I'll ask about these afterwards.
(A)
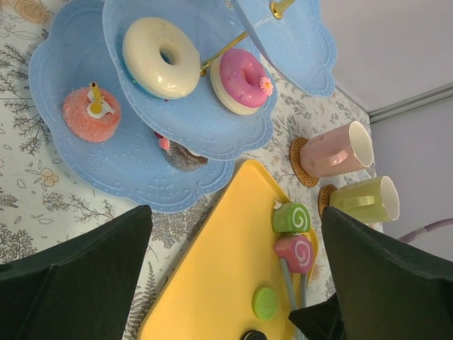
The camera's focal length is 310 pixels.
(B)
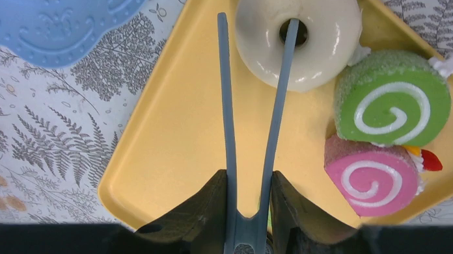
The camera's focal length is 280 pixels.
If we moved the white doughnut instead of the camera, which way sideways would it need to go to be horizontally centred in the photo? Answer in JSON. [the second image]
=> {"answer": "left"}
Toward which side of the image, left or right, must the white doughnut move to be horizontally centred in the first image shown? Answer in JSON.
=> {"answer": "right"}
